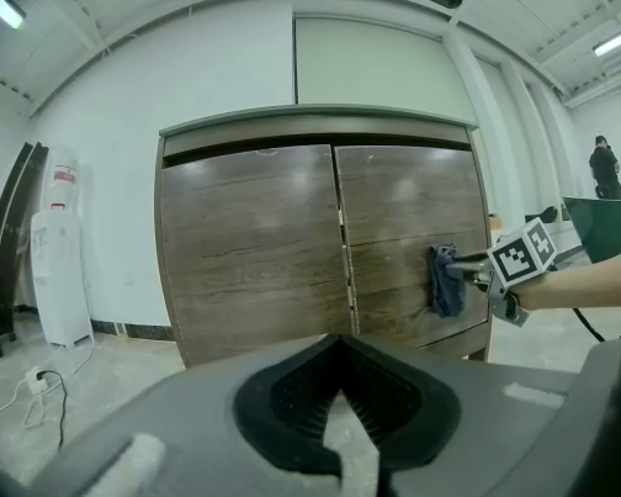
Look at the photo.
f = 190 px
What's the range from the camera to the surface at column 286, row 116?
(A) 0.33m
(B) 0.65m
(C) 0.08m
(D) 0.17m
Answer: (A) 0.33m
Which is further into the scene, the surface at column 394, row 90 or the surface at column 287, row 110?
(A) the surface at column 287, row 110
(B) the surface at column 394, row 90
Answer: (B) the surface at column 394, row 90
Along the viewing direction, how far away is the surface at column 466, row 339?
(A) 0.34m
(B) 0.19m
Answer: (A) 0.34m
Camera distance of the surface at column 203, row 250?
(A) 0.33m
(B) 0.58m
Answer: (A) 0.33m
Between the surface at column 394, row 90 and the surface at column 466, row 339, what's the distance?
(A) 0.76m
(B) 1.49m
Answer: (B) 1.49m
How far into the scene is the surface at column 364, row 138, counting from the camera?
(A) 1.40m
(B) 0.34m
(C) 0.17m
(D) 0.69m
Answer: (B) 0.34m
distance from camera to the surface at column 318, row 276?
(A) 0.19m
(B) 0.11m
(C) 0.34m
Answer: (C) 0.34m
Report the point-to-point distance between the surface at column 318, row 276 and the surface at column 203, row 250.
(A) 0.22m
(B) 0.11m
Answer: (A) 0.22m
